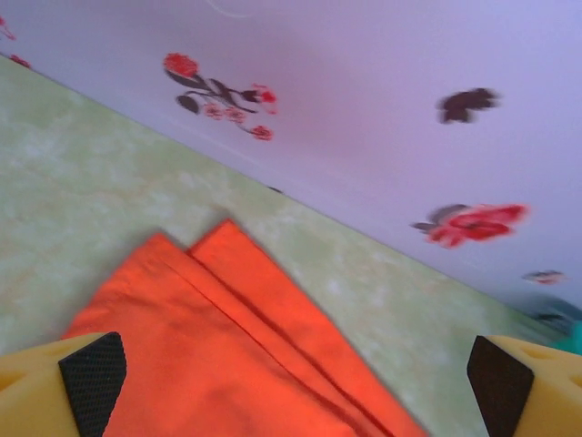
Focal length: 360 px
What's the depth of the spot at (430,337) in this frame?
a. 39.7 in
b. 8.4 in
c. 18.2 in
c. 18.2 in
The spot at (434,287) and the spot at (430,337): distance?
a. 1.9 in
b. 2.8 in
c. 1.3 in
b. 2.8 in
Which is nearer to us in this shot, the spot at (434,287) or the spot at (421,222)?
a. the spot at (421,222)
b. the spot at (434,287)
a. the spot at (421,222)
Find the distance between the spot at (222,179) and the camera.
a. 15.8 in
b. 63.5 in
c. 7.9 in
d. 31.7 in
a. 15.8 in
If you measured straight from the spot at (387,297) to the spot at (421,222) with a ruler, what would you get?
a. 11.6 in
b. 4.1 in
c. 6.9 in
b. 4.1 in
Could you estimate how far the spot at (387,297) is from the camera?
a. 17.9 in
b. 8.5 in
a. 17.9 in
